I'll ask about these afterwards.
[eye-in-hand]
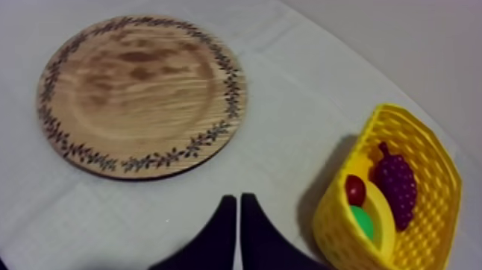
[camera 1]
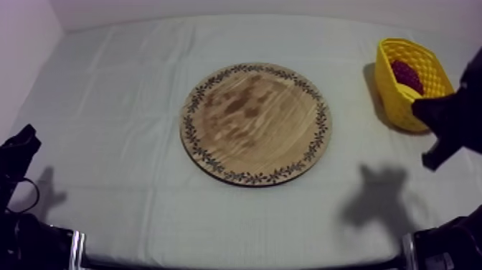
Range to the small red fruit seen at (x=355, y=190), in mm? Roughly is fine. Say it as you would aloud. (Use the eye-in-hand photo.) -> Three hundred thirty-eight millimetres
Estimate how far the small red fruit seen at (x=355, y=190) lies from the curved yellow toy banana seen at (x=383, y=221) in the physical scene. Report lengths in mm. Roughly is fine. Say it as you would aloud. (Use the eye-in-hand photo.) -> Sixty-two millimetres
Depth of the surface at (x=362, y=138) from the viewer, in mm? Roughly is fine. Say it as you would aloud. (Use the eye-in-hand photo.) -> Two hundred ninety-two millimetres
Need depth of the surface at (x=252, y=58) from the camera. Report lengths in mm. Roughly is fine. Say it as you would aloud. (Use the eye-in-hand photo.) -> Four hundred seventy-three millimetres
